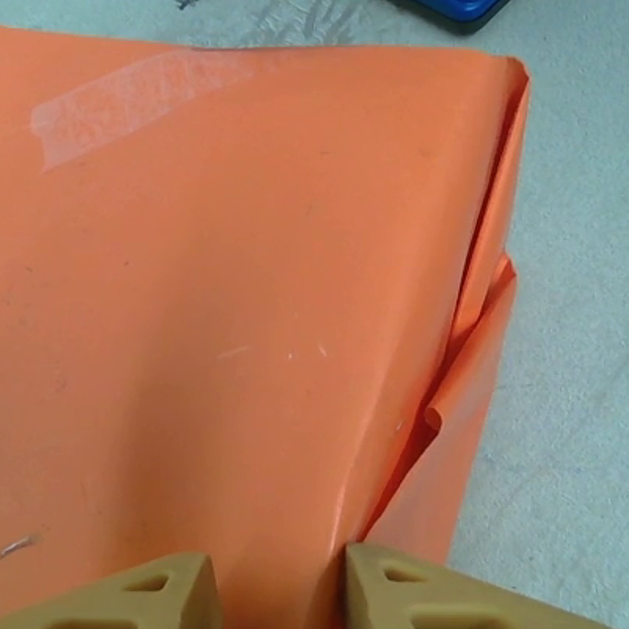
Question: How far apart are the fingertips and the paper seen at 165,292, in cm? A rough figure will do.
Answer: 5

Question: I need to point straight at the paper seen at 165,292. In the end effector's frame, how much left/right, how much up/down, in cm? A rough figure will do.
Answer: left 2 / up 4

